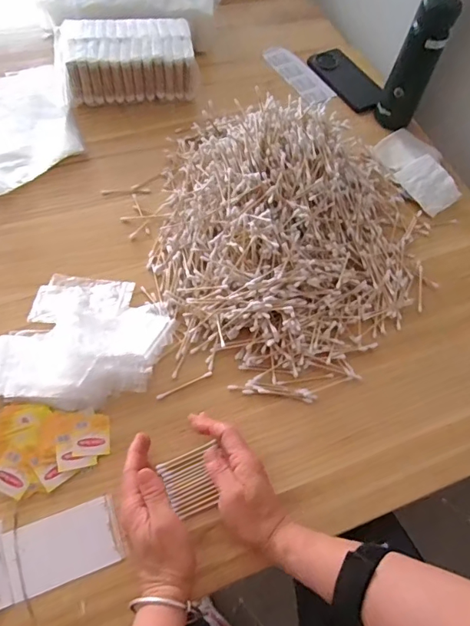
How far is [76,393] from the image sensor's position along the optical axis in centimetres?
47.6

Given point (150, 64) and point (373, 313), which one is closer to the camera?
point (373, 313)

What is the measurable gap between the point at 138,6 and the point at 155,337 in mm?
557

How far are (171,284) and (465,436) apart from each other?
0.378m

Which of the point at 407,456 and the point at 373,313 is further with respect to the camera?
the point at 373,313

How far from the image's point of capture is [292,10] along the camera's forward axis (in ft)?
2.791

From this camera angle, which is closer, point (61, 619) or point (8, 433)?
point (61, 619)

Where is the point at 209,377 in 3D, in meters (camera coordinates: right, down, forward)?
(-0.029, 0.073, 0.522)

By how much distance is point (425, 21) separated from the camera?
600 mm

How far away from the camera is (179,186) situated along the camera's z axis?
2.052 ft

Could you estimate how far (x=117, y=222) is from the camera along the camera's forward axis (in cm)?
61.0

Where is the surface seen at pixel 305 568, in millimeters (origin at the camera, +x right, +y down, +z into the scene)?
(57, 208, 372)

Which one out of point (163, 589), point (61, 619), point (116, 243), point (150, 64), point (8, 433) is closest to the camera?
point (163, 589)

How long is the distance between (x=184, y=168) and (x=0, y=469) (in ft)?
1.388

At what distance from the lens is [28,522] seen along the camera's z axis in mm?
442

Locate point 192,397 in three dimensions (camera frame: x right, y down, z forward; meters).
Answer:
(-0.048, 0.095, 0.510)

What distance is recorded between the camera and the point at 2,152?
2.079ft

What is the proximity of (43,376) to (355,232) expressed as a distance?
1.340 feet

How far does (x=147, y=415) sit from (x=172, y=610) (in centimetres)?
18.9

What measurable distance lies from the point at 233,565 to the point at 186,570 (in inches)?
3.28

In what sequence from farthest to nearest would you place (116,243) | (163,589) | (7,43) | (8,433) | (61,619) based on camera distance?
1. (7,43)
2. (116,243)
3. (8,433)
4. (61,619)
5. (163,589)

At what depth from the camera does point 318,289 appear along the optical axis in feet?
1.794

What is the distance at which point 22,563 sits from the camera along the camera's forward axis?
1.396 ft
